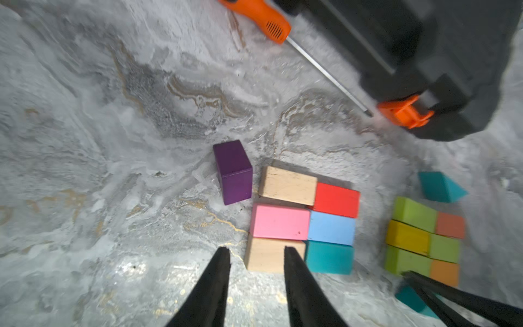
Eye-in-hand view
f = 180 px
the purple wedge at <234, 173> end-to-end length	6 centimeters
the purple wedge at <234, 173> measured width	3 centimeters
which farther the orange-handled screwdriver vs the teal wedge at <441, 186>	the teal wedge
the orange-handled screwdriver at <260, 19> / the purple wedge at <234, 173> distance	15 centimeters
